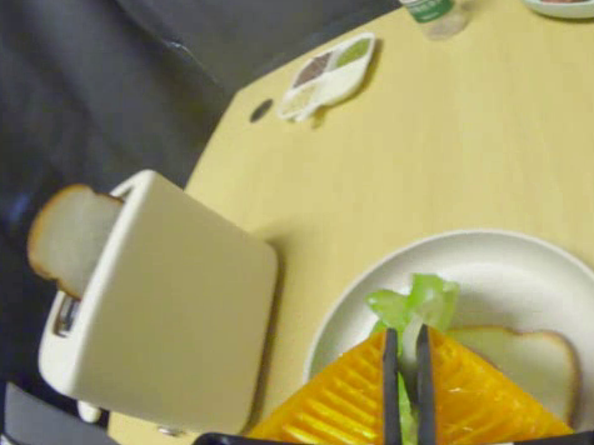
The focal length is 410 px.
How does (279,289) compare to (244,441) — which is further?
(279,289)

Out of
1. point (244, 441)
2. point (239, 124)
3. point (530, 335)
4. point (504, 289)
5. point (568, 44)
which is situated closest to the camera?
point (244, 441)

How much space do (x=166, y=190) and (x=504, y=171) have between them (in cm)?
27.5

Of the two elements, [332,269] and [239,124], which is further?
[239,124]

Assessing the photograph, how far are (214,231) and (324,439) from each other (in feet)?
0.929

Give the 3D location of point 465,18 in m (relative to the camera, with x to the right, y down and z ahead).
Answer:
(0.210, -0.314, 0.448)

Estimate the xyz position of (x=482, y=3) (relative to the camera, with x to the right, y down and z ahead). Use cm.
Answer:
(25.0, -36.8, 47.0)

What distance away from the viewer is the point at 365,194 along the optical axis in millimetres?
391

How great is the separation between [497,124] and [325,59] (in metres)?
0.399

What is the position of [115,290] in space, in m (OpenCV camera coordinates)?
(-0.132, 0.057, 0.270)

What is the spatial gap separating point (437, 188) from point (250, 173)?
0.320 m

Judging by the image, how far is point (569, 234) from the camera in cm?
22.5

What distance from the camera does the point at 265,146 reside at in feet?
1.998

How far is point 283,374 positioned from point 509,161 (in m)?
0.280

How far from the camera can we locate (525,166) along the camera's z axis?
280 mm

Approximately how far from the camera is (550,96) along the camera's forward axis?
299 millimetres

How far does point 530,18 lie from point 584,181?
0.301 metres

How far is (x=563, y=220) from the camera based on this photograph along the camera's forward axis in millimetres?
234

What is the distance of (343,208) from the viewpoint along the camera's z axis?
0.402 meters

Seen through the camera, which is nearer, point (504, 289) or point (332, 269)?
point (504, 289)

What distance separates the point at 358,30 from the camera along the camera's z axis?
2.251ft

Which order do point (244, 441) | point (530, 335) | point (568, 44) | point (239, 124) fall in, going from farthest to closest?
point (239, 124) > point (568, 44) > point (530, 335) > point (244, 441)

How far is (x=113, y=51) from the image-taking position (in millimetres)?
806
